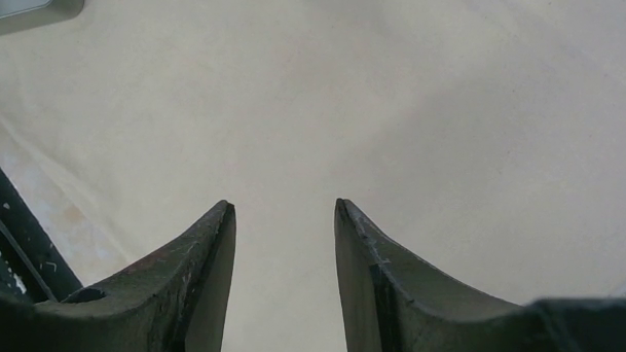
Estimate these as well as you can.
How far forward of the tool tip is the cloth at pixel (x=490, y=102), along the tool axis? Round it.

12cm.

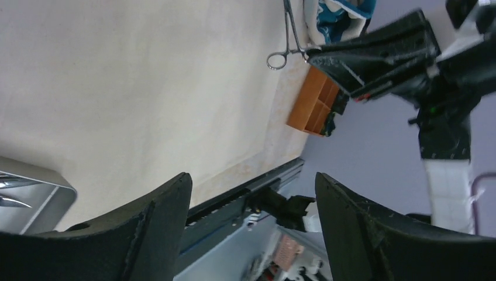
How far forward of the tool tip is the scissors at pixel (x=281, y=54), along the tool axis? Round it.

35cm.

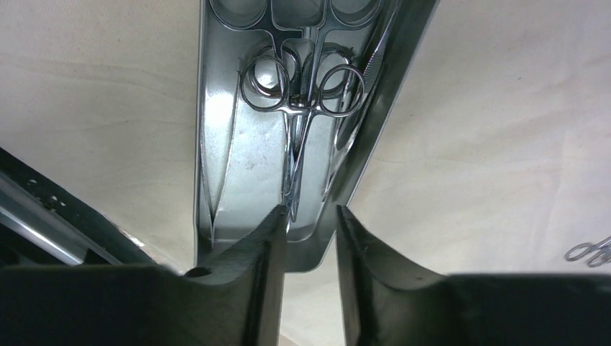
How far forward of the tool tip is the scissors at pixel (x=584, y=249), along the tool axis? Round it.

8cm.

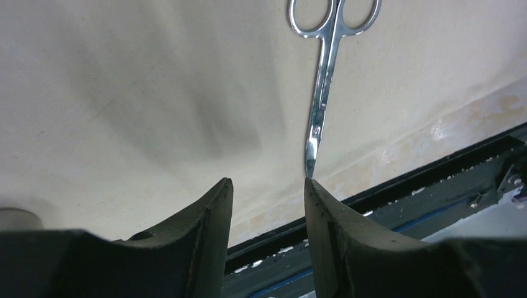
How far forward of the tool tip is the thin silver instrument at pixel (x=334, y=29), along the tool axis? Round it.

6cm.

